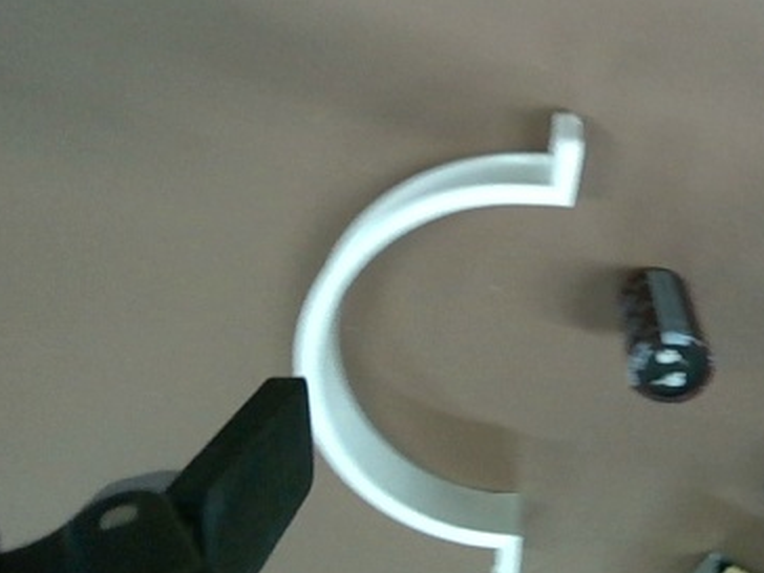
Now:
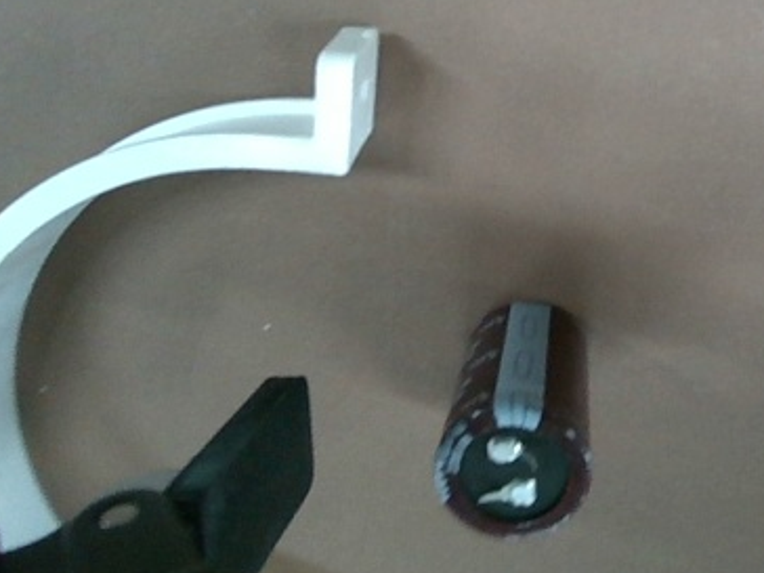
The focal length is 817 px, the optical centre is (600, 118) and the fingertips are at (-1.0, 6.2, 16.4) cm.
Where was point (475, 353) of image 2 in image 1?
[635, 303]
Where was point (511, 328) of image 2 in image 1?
[654, 287]
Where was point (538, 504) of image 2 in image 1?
[686, 385]
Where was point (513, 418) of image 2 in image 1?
[672, 339]
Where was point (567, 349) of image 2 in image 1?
[687, 298]
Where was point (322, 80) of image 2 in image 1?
[557, 152]
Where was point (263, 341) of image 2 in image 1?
[499, 303]
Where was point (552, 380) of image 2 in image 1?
[687, 318]
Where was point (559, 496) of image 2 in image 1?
[697, 379]
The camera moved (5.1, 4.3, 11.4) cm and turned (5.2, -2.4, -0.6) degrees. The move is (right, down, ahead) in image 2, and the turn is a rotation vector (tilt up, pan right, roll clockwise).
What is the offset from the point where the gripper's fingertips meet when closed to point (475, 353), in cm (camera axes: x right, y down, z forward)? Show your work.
Same point in image 1: (635, 303)
Lens distortion: small
Without the rotation = (635, 303) rotated by (-5.2, 2.4, 0.6) degrees = (668, 384)
Parallax in x = 668 − 475 = 193 px
Pixels from centre = 668 − 600 = 68 px
Depth = (focal length × move right − pixels from centre × move ahead) ÷ parallax = (817 × 5.1 − 68 × 11.4) ÷ 193 = (4166.7 − 775.2) ÷ 193 = 3391.5 ÷ 193 = 17.6 cm
Right of the camera = (x − centre x) × depth ÷ focal length = (475 − 600) × 17.6 ÷ 817 = -2.7 cm
Down from the camera = (y − centre y) × depth ÷ focal length = (353 − 118) × 17.6 ÷ 817 = 5.1 cm
Offset = (right, down, depth) − fingertips = (-2.7, 5.1, 17.6) − (-1.0, 6.2, 16.4) = (-1.7, -1.1, 1.2) cm
Between the fingers? maybe
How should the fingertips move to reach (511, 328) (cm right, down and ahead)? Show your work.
Same point in image 1: (654, 287)
Lens distortion: small
Without the rotation = (654, 287) rotated by (-5.2, 2.4, 0.6) degrees = (688, 368)
Parallax in x = 688 − 511 = 177 px
Pixels from centre = 688 − 600 = 88 px
Depth = (focal length × move right − pixels from centre × move ahead) ÷ parallax = (817 × 5.1 − 88 × 11.4) ÷ 177 = (4166.7 − 1003.2) ÷ 177 = 3163.5 ÷ 177 = 17.9 cm
Right of the camera = (x − centre x) × depth ÷ focal length = (511 − 600) × 17.9 ÷ 817 = -1.9 cm
Down from the camera = (y − centre y) × depth ÷ focal length = (328 − 118) × 17.9 ÷ 817 = 4.6 cm
Offset = (right, down, depth) − fingertips = (-1.9, 4.6, 17.9) − (-1.0, 6.2, 16.4) = (-0.9, -1.6, 1.5) cm
Between the fingers? no
